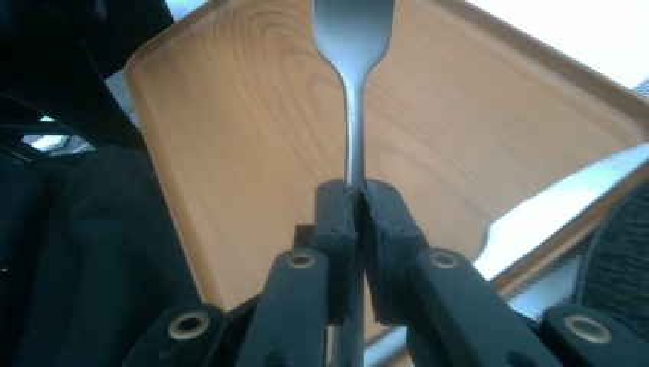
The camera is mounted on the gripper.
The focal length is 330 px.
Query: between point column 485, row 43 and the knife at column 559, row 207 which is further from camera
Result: Point column 485, row 43.
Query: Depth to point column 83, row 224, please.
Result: ~0.275 m.
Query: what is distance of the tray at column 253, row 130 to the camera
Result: ~0.261 m.
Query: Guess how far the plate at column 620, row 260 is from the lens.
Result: ~0.142 m.
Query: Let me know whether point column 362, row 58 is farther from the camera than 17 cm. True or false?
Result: False.
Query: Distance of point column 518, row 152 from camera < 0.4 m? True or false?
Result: True.
